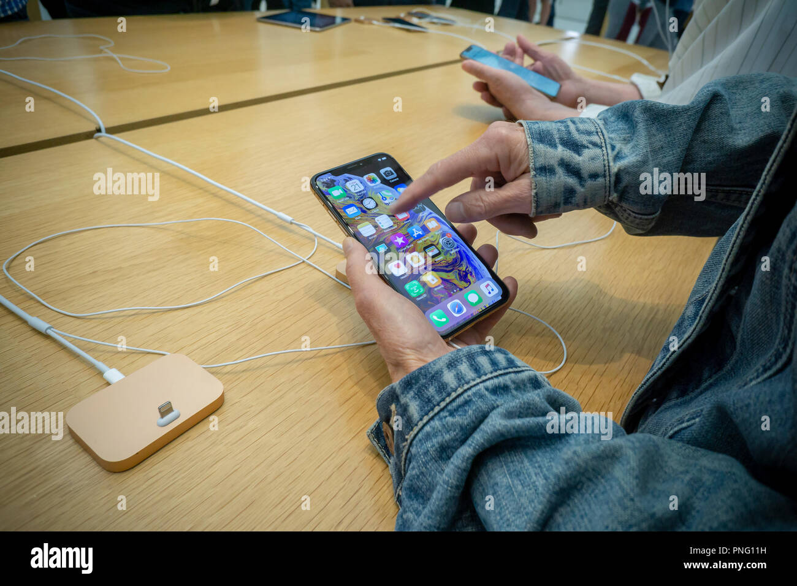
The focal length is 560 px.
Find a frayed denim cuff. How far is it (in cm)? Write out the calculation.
Pixel: (430, 399)
Endpoints: (374, 445), (494, 347)
Apparent size = √((494 - 374)² + (445 - 347)²) = 155 px
Physical size ≈ 9.2 cm
Distance = focal length × physical size / apparent size = 560 × 9.2 / 155 = 33.2 cm
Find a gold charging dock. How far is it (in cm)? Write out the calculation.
Pixel: (144, 411)
Endpoints: (79, 443), (214, 376)
Apparent size = √((214 - 79)² + (443 - 376)²) = 151 px
Physical size ≈ 9.1 cm
Distance = focal length × physical size / apparent size = 560 × 9.1 / 151 = 33.7 cm
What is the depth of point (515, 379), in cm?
32.9
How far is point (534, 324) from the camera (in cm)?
45.2
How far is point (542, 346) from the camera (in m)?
0.433
